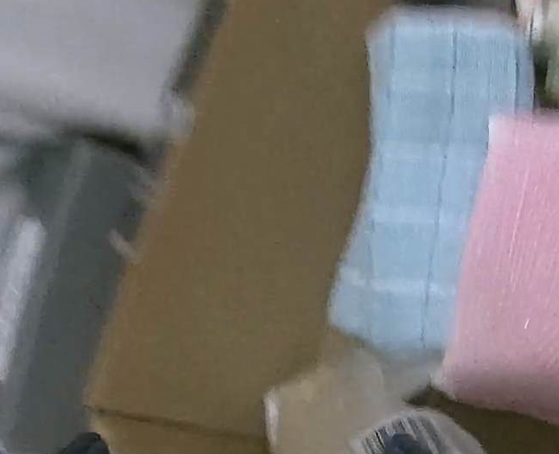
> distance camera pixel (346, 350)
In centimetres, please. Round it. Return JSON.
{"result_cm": 31}
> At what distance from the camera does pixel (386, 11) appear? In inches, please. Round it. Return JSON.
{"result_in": 12}
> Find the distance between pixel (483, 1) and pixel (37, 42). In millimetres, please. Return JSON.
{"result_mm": 1007}
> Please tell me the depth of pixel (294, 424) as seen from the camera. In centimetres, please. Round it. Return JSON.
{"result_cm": 26}
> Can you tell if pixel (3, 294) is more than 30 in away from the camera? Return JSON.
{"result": true}
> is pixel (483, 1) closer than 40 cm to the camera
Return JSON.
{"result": true}
